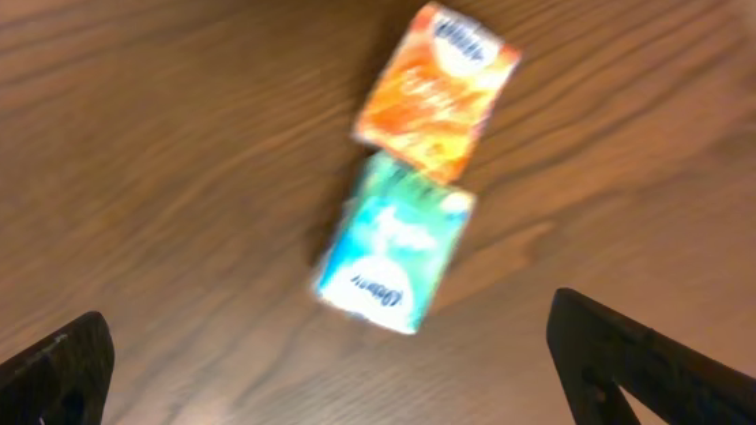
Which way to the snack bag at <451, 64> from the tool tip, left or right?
Right!
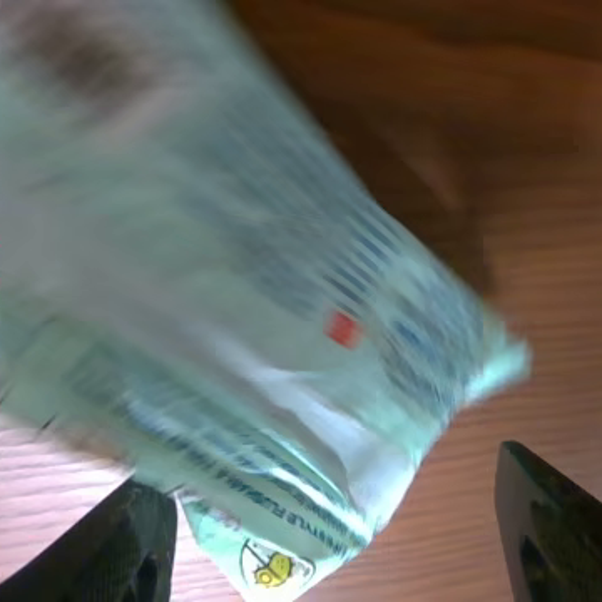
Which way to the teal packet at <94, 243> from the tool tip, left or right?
Left!
